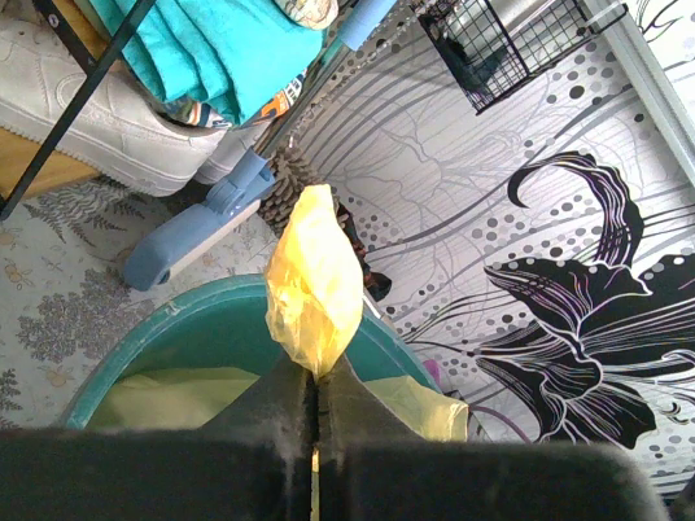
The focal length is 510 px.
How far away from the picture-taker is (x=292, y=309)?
11.0 centimetres

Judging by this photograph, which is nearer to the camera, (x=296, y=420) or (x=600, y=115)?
(x=296, y=420)

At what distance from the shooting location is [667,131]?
604mm

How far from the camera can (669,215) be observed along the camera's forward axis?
65.1cm

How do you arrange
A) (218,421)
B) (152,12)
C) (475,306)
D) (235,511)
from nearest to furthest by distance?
1. (235,511)
2. (218,421)
3. (152,12)
4. (475,306)

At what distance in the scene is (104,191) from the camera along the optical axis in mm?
528

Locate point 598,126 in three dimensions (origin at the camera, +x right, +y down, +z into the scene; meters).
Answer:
(0.313, -0.167, 0.652)

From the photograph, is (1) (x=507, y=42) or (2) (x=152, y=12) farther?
(1) (x=507, y=42)

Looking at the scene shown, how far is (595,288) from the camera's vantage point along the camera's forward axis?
0.723 metres

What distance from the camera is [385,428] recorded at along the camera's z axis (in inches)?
3.12

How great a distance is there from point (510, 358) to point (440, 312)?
13.2cm

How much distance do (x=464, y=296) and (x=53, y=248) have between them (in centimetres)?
58.9

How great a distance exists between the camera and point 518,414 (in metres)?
0.848

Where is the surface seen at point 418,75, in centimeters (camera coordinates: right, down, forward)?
(9.9, -25.9, 72.9)

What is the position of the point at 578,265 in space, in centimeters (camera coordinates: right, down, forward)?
(32.4, 0.7, 72.2)

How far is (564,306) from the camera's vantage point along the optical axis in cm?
75.2

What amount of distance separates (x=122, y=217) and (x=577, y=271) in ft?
1.971

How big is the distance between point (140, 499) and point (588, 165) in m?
0.732

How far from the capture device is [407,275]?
848 millimetres

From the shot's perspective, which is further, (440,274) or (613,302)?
(440,274)

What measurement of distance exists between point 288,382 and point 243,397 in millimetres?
10

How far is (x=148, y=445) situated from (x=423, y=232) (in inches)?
31.15

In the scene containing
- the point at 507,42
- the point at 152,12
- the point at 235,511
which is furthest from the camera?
the point at 507,42
